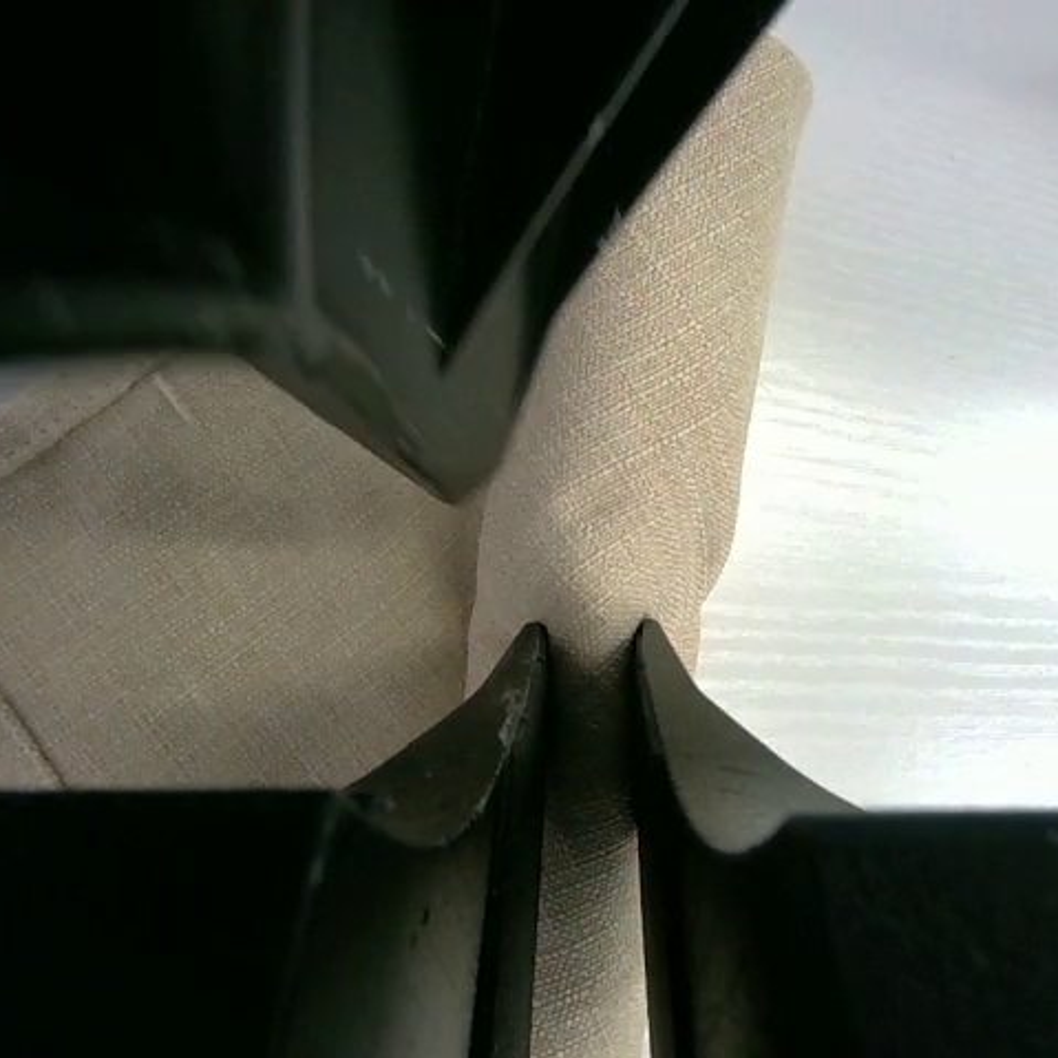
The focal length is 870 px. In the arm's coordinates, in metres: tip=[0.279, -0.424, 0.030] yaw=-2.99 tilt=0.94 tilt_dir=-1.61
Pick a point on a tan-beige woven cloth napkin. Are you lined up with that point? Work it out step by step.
Tan-beige woven cloth napkin: at (153, 584)
Spot straight below the gripper: (585, 642)
Error right in the picture ≈ -0.073 m
Error up in the picture ≈ 0.010 m
Picture right, in the arm's axes = (cos(yaw), sin(yaw)) = (cos(-2.99), sin(-2.99)) = (-0.989, -0.151)
Picture up, in the arm's axes = (-sin(yaw), cos(yaw)) = (0.151, -0.989)
Move = error right * picture right + error up * picture up = -0.073 * (-0.989, -0.151) + 0.010 * (0.151, -0.989) = (0.074, 0.001) m
Goal = tip + move = (0.279, -0.424) + (0.074, 0.001) = (0.353, -0.423) m
Length of the move = sqrt(0.074^2 + 0.001^2) = 0.074 m
Lined up (within 0.02 m)? 0.074 >= 0.02, so no
